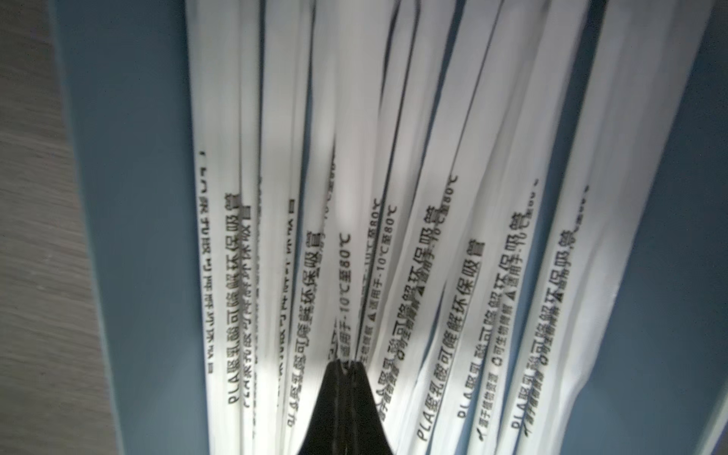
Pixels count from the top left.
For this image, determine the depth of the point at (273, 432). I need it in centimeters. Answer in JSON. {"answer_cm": 11.7}
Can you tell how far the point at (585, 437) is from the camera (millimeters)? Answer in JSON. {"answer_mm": 107}
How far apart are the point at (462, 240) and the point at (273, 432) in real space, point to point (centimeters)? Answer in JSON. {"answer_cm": 11.6}
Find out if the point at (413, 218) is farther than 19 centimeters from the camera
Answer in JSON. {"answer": false}
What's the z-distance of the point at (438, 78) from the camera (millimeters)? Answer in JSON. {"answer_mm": 83}
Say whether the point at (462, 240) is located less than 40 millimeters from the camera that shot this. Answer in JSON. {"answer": false}
